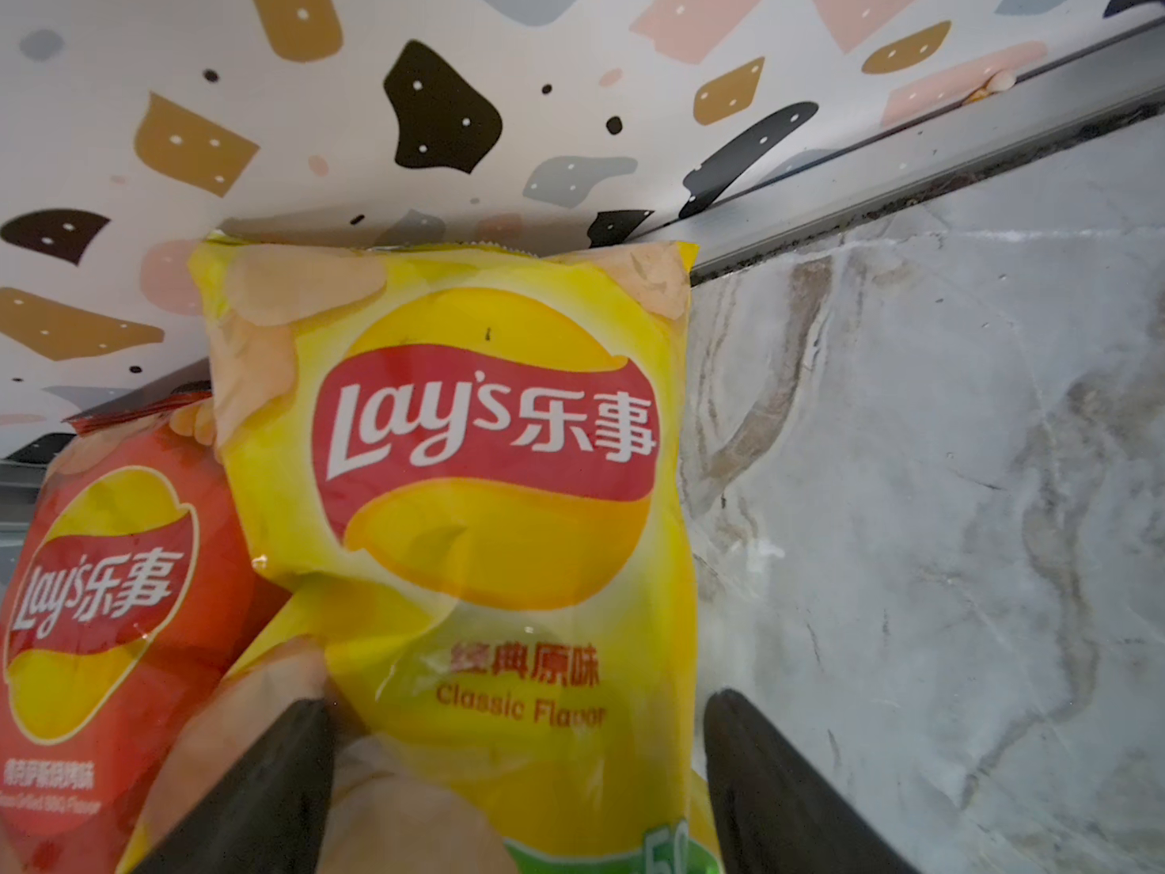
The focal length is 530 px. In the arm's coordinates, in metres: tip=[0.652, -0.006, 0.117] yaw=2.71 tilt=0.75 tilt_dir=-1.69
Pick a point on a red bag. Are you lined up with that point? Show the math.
Red bag: at (95, 624)
Spot straight below the gripper: (519, 712)
Offset right in the image ≈ -0.142 m
Offset up in the image ≈ 0.006 m
Image right, in the arm's axes = (cos(yaw), sin(yaw)) = (cos(2.71), sin(2.71)) = (-0.908, 0.418)
Image up, in the arm's axes = (-sin(yaw), cos(yaw)) = (-0.418, -0.908)
Move = offset right * image right + offset up * image up = -0.142 * (-0.908, 0.418) + 0.006 * (-0.418, -0.908) = (0.126, -0.065) m
Goal = tip + move = (0.652, -0.006) + (0.126, -0.065) = (0.778, -0.071) m
Distance to move = sqrt(0.126^2 + (-0.065)^2) = 0.142 m
Lined up (within 0.02 m)? 0.142 >= 0.02, so no
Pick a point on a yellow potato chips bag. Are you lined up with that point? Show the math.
Yellow potato chips bag: at (474, 499)
Spot straight below the gripper: (519, 712)
Offset right in the image ≈ -0.008 m
Offset up in the image ≈ 0.035 m
Image right, in the arm's axes = (cos(yaw), sin(yaw)) = (cos(2.71), sin(2.71)) = (-0.908, 0.418)
Image up, in the arm's axes = (-sin(yaw), cos(yaw)) = (-0.418, -0.908)
Move = offset right * image right + offset up * image up = -0.008 * (-0.908, 0.418) + 0.035 * (-0.418, -0.908) = (-0.007, -0.035) m
Goal = tip + move = (0.652, -0.006) + (-0.007, -0.035) = (0.645, -0.041) m
Distance to move = sqrt((-0.007)^2 + (-0.035)^2) = 0.036 m
Lined up (within 0.02 m)? 0.036 >= 0.02, so no
